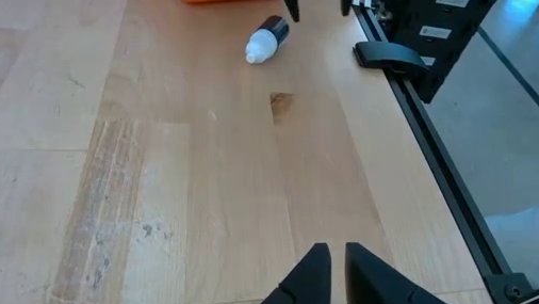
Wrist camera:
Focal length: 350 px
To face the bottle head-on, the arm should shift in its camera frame up.
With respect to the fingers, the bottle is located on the left.
